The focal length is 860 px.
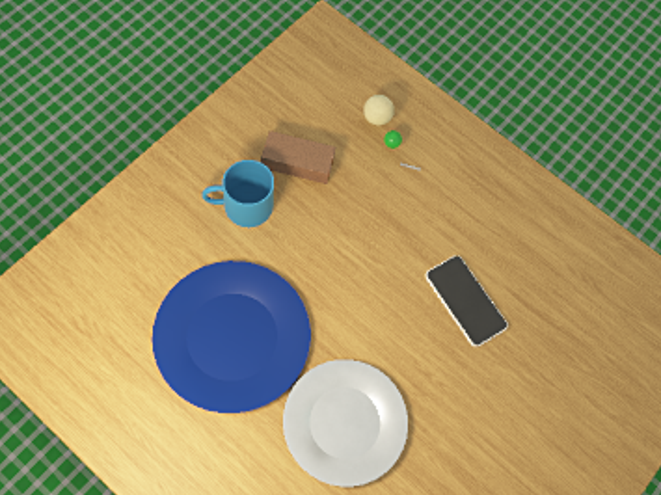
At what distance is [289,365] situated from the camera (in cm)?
140.0

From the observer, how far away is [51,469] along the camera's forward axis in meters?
1.979

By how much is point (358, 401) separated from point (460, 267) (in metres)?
0.298

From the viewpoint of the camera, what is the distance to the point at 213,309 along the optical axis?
143.5 cm

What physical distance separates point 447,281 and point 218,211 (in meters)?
0.419

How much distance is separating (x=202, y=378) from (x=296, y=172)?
1.314 feet

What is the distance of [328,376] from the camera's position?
1.400 m

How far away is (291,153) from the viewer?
1517 millimetres

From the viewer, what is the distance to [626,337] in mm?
1475

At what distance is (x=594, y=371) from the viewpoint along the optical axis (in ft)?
4.752

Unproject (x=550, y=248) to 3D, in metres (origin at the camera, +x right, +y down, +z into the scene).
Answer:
(0.393, 0.001, 1.529)

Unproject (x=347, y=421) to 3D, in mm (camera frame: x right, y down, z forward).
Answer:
(27, 277, 1381)

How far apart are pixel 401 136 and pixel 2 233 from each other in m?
1.159

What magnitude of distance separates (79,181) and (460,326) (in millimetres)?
1234

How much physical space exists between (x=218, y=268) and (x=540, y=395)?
0.577 meters

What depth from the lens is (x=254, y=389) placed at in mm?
1383

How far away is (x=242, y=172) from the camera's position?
1.482 m

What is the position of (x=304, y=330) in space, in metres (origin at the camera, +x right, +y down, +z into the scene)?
(-0.043, 0.136, 1.423)
